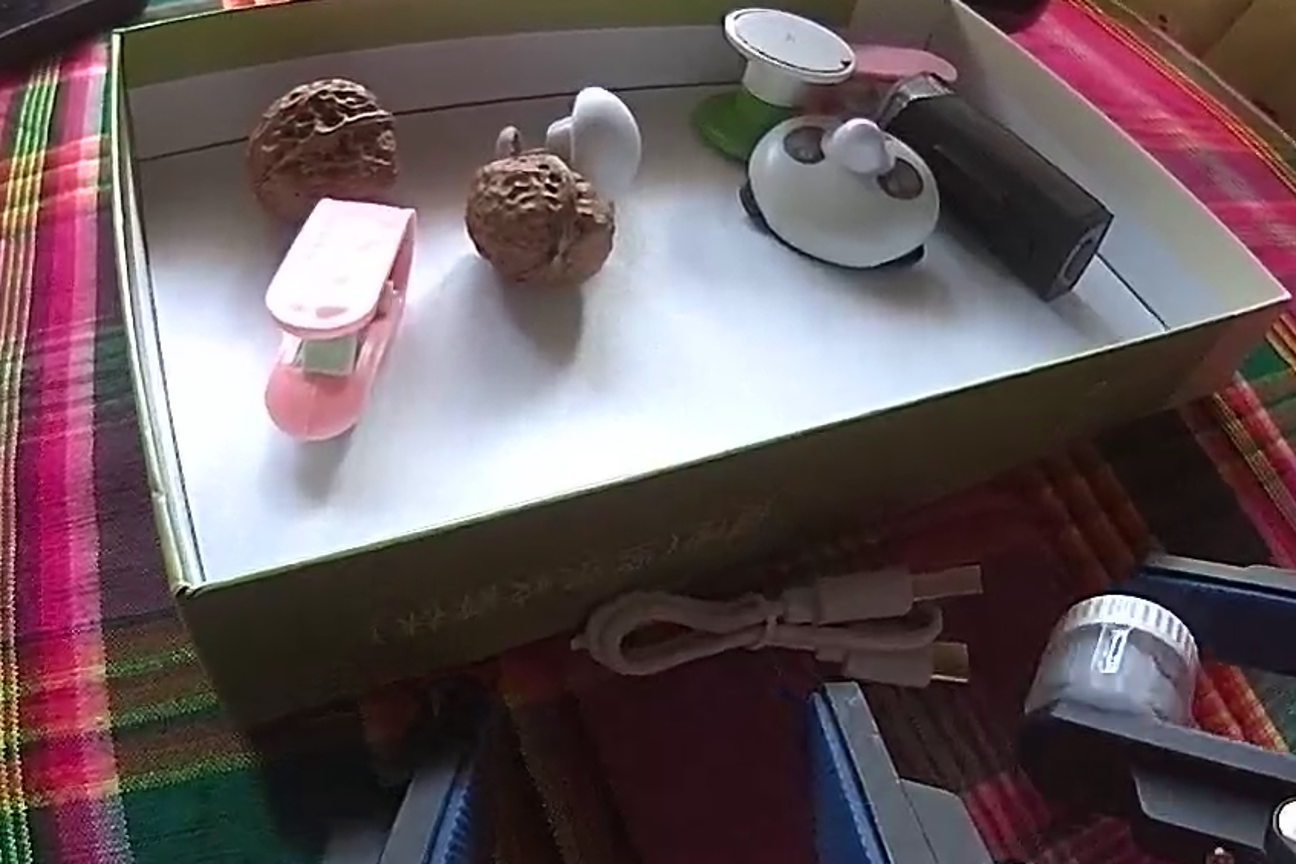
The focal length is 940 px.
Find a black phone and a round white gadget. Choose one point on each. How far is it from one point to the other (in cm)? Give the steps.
Black phone: at (25, 6), depth ~ 21.1 cm
Round white gadget: at (842, 193), depth ~ 20.4 cm
Difference across the image ~ 24.2 cm
Depth difference = 21.1 - 20.4 = 0.7 cm
Distance = sqrt(difference across the image**2 + depth difference**2) = sqrt(24.2**2 + 0.7**2) = 24.2 cm
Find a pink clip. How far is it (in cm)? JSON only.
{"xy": [340, 283], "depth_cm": 13.9}
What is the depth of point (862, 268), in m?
0.208
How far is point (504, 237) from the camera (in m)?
0.168
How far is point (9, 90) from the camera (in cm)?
20.1
